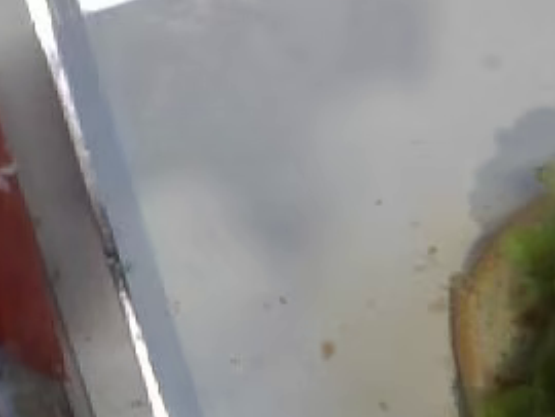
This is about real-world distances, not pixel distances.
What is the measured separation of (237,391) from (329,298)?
0.112 ft

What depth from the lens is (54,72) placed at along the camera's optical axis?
248 mm

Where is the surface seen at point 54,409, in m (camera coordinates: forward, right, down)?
(0.253, -0.057, 0.052)

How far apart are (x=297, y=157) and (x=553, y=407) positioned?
86 mm

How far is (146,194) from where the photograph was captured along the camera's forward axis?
9.98 inches

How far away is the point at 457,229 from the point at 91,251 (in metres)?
0.09

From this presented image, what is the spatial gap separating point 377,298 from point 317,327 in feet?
0.06

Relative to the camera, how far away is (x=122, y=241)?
0.831 ft

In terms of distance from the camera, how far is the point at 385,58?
0.26 meters

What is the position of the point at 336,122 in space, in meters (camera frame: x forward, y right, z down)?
(0.260, 0.015, -0.022)

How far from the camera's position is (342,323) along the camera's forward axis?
10.39 inches

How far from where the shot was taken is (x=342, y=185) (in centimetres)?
26.1

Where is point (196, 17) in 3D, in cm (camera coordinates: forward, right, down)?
(25.3, -2.0, -4.7)

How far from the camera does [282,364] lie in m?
0.26

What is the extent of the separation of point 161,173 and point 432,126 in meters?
0.07

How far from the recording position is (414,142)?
0.26 m

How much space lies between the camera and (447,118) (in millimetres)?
265

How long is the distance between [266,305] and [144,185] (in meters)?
0.04
